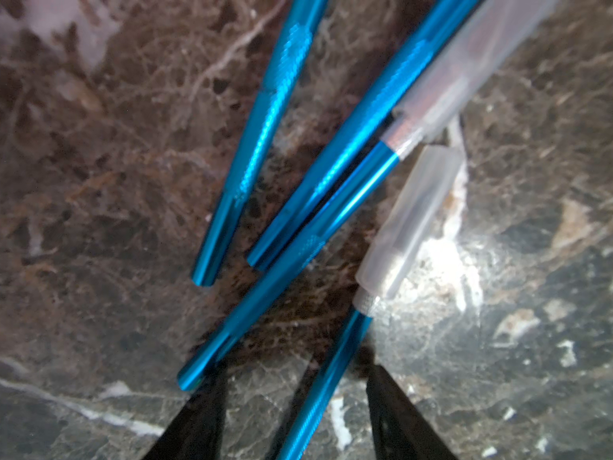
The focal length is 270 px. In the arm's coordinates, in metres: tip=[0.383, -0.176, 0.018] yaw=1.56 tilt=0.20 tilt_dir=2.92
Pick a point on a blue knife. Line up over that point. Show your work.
Blue knife: pixel (319, 393)
Going straight down, the gripper lands at: (296, 372)
Error right in the image ≈ 0.007 m
Error up in the image ≈ -0.003 m
Image right, in the arm's axes = (cos(yaw), sin(yaw)) = (cos(1.56), sin(1.56)) = (0.011, 1.000)
Image up, in the arm's axes = (-sin(yaw), cos(yaw)) = (-1.000, 0.011)
Move = error right × image right + error up × image up = 0.007 × (0.011, 1.000) + (-0.003) × (-1.000, 0.011) = (0.003, 0.007) m
Target = tip + move = (0.383, -0.176) + (0.003, 0.007) = (0.386, -0.169) m
Length of the move = √(0.003² + 0.007²) = 0.008 m
Already lined up (within 0.02 m)? 0.008 < 0.02, so yes
